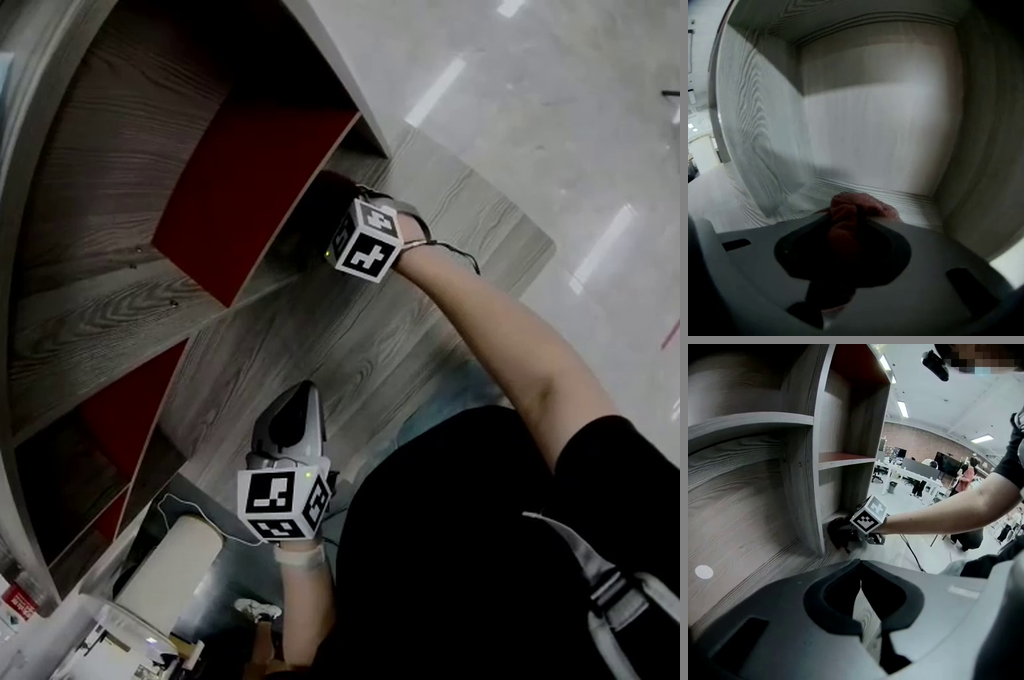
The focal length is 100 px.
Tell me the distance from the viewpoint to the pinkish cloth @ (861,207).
About 3.7 inches.

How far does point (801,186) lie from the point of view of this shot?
Approximately 6.8 inches.

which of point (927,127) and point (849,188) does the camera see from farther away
Point (849,188), by depth.

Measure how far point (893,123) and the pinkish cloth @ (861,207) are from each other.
Somewhere around 4.5 inches.

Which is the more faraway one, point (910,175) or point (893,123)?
Point (910,175), I'd say.

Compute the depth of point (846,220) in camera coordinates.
I'd say 3.3 inches.

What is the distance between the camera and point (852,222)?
Around 3.2 inches.

